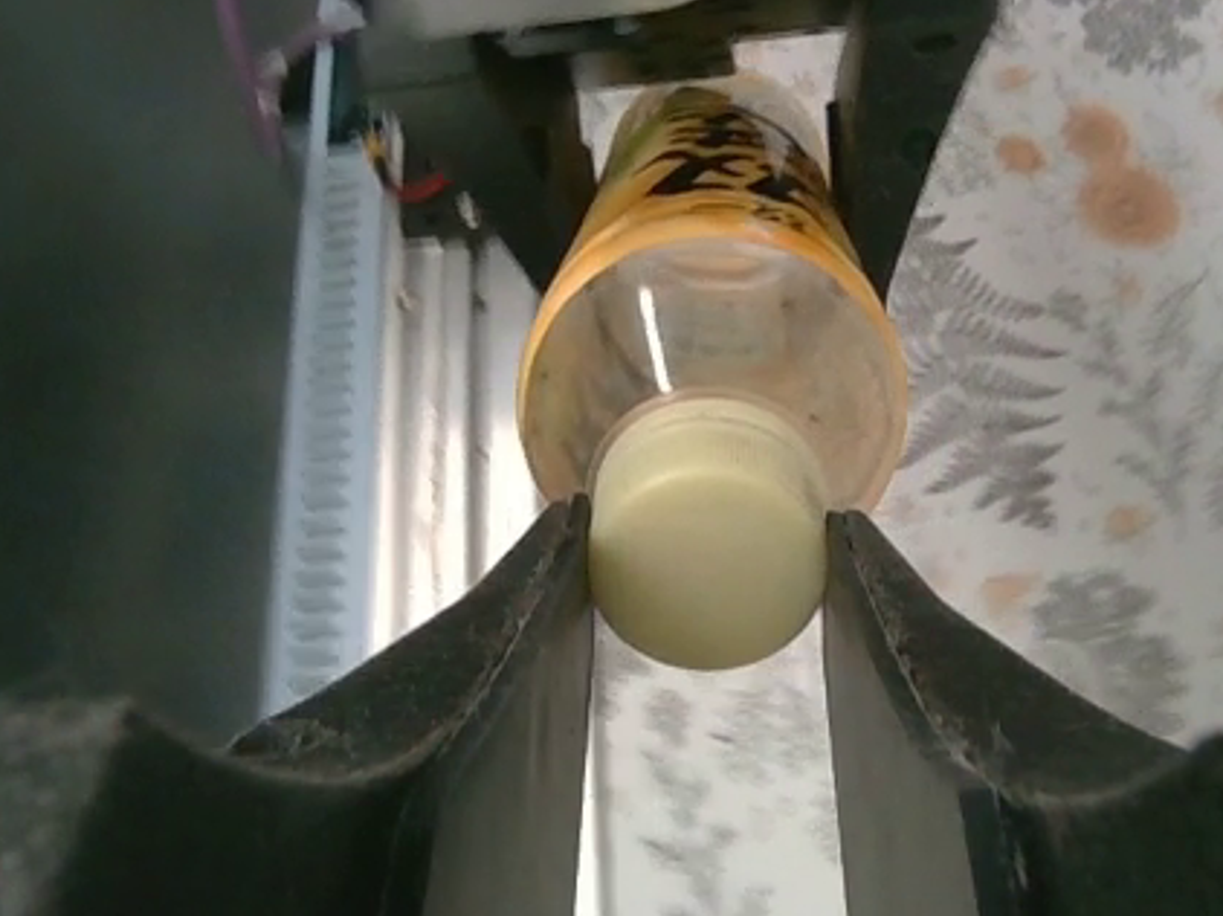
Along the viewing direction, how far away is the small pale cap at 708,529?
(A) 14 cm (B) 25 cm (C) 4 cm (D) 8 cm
A
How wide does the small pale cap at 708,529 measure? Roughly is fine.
3 cm
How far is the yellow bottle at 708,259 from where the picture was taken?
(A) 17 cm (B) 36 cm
A
